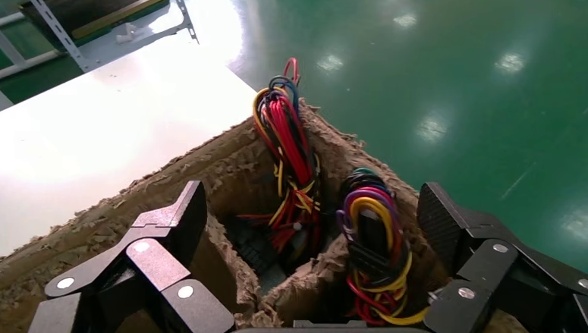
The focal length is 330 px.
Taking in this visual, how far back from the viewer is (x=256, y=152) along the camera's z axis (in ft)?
0.770

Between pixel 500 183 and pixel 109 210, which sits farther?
pixel 500 183

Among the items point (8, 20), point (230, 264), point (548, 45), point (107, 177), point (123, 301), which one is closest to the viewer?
point (123, 301)

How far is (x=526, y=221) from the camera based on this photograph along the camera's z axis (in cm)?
112.7

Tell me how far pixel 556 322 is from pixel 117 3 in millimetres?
1779

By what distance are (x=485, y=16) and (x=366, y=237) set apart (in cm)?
220.1

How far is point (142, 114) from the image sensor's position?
0.668 m

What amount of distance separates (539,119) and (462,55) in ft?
1.687

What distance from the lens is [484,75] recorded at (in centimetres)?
158.3

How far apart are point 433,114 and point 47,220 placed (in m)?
1.428

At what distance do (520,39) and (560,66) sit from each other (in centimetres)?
26.2

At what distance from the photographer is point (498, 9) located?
1908mm

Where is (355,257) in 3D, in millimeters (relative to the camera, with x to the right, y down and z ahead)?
(31, 46, 165)

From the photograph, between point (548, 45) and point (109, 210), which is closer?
point (109, 210)

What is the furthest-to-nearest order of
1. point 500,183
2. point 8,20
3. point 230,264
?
point 8,20 > point 500,183 > point 230,264

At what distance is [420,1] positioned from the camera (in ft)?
6.766

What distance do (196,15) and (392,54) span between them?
1338 millimetres

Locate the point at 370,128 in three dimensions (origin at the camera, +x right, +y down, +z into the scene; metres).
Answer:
(0.337, -0.167, 1.465)

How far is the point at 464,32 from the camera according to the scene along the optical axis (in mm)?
1813

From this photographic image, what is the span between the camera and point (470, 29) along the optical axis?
181.8 cm

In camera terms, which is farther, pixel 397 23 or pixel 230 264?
pixel 397 23

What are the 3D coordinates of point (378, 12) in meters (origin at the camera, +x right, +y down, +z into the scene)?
(0.518, -0.941, 2.033)

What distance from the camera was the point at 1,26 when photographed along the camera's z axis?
2.232 meters
